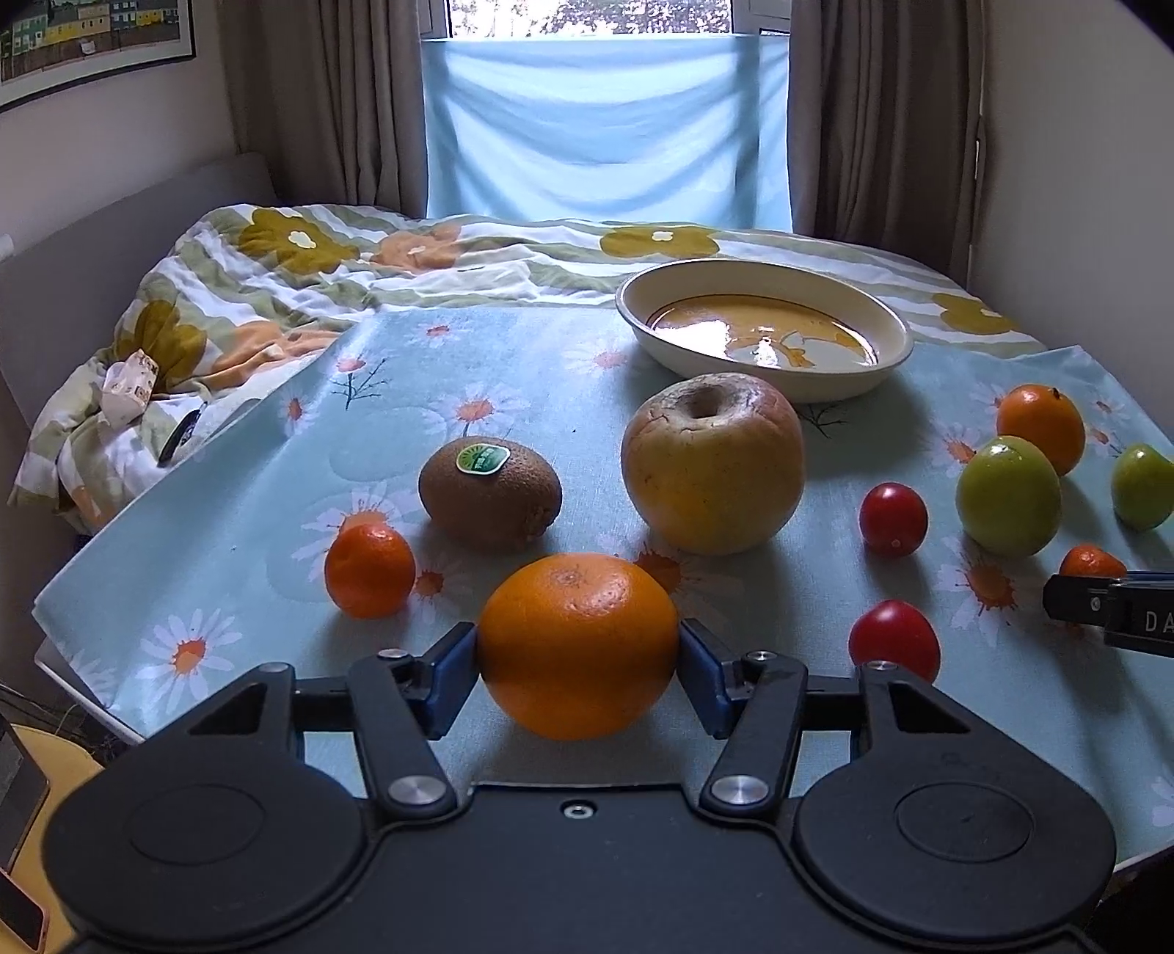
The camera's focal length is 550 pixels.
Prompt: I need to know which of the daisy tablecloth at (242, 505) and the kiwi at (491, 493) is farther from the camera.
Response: the daisy tablecloth

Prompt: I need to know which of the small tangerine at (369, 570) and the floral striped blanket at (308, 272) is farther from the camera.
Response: the floral striped blanket

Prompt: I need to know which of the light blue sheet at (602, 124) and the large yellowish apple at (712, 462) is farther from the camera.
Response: the light blue sheet

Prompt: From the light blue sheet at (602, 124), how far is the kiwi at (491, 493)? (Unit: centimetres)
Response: 160.1 cm

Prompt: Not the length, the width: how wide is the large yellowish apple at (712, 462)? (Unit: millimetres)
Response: 68 mm

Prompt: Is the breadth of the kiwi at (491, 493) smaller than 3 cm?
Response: nope

